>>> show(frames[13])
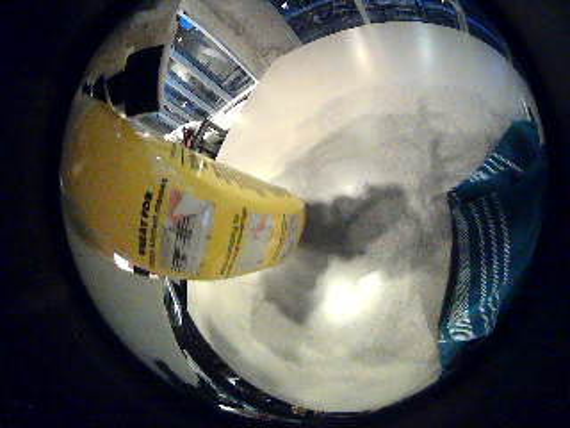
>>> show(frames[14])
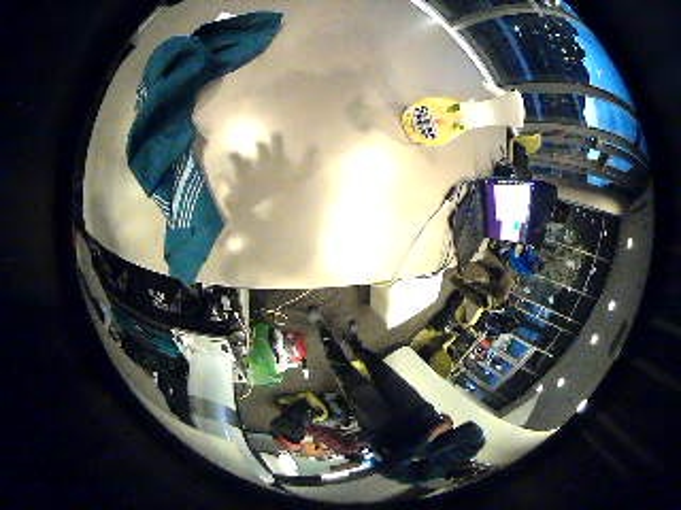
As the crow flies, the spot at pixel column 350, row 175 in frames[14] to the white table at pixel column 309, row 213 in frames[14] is 105 millimetres.
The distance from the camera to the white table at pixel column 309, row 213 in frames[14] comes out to 277 millimetres.
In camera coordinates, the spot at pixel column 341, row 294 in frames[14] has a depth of 1223 millimetres.
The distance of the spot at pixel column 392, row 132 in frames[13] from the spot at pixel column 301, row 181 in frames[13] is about 103 millimetres.
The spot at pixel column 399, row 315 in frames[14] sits 1081 millimetres from the camera.
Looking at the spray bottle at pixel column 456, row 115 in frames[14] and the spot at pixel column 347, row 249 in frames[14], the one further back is the spot at pixel column 347, row 249 in frames[14].
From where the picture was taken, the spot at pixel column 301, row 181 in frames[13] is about 142 millimetres away.
